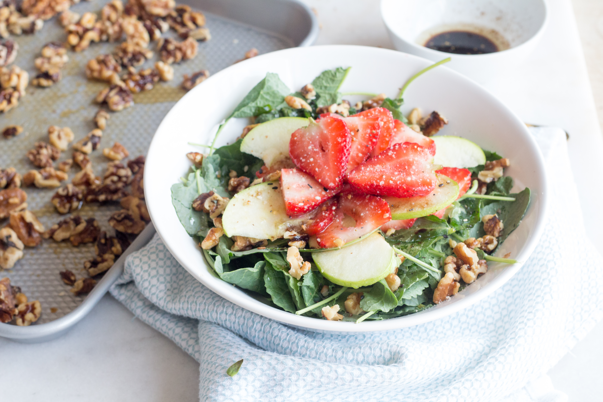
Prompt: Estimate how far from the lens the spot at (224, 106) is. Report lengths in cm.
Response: about 42.2 cm

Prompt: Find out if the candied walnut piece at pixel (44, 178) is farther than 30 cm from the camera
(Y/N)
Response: Y

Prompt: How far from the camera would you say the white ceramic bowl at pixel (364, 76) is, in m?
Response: about 0.432 m

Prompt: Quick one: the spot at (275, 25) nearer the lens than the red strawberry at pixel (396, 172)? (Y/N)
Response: N

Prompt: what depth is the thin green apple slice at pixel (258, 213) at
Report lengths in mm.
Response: about 363 mm

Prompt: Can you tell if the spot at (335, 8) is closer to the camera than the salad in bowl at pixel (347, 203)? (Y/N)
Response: N

